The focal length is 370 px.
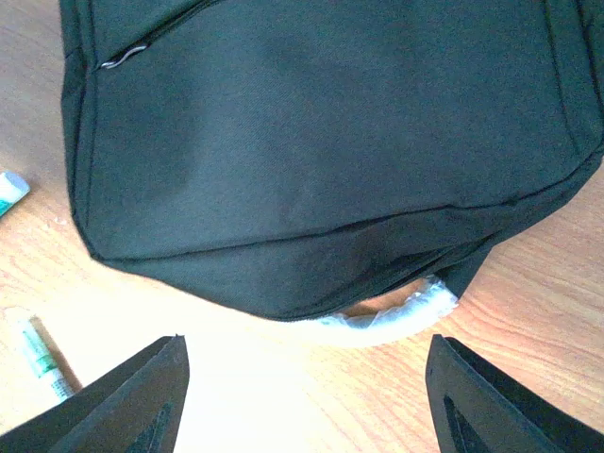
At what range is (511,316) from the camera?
216 millimetres

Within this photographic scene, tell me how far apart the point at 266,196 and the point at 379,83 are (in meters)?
0.074

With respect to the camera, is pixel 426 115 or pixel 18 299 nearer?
pixel 426 115

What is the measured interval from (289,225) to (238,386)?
125 millimetres

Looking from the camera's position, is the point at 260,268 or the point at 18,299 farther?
the point at 18,299

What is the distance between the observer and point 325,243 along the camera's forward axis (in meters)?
0.166

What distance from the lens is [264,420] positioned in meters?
0.224

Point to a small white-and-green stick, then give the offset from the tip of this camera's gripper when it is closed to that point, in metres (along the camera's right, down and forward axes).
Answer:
(38, 359), offset (-0.176, 0.055, 0.147)

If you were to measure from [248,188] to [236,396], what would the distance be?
5.47 inches

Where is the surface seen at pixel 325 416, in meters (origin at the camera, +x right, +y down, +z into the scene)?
(0.013, 0.114, 0.220)

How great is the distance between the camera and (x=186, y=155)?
0.177m

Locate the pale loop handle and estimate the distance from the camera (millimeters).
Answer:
(406, 312), 212 millimeters

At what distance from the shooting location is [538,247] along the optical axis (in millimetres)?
220

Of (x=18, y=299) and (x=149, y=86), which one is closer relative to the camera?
(x=149, y=86)

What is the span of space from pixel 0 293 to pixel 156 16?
22.6 centimetres

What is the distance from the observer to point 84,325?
0.251 m

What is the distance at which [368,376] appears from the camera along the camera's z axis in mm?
221

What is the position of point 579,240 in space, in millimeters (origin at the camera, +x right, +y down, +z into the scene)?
(165, 9, 218)

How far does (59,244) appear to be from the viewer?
26.3cm
